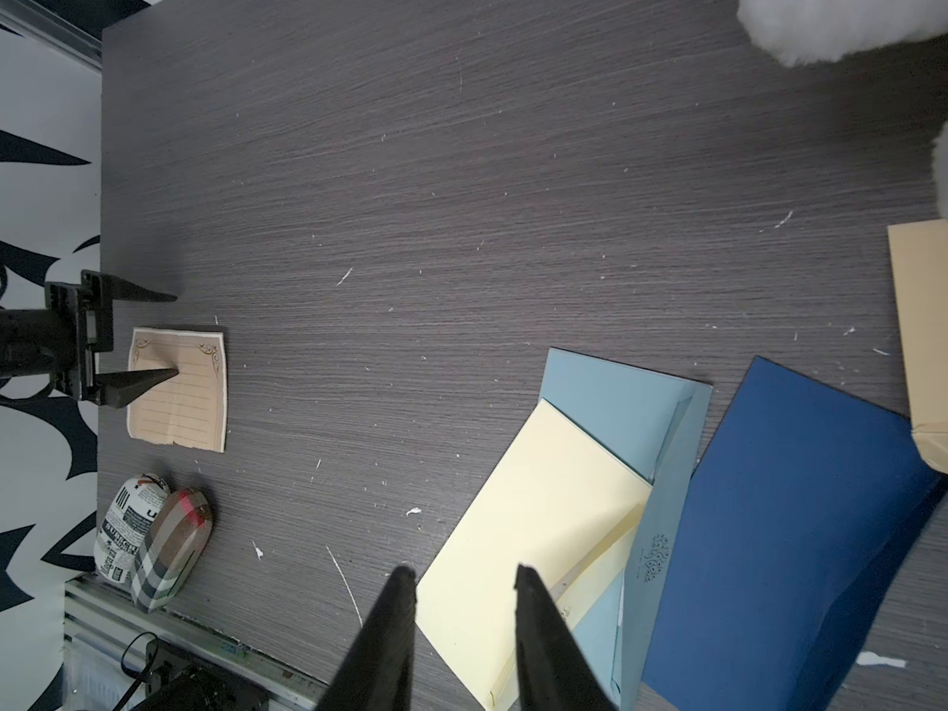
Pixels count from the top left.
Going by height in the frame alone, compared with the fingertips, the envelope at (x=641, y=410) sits higher.
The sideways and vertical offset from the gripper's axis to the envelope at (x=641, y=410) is 4.5 inches to the right and 2.5 inches down.
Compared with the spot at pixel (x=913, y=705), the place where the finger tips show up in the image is higher.
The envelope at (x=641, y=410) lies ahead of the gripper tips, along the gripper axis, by 6.6 inches.
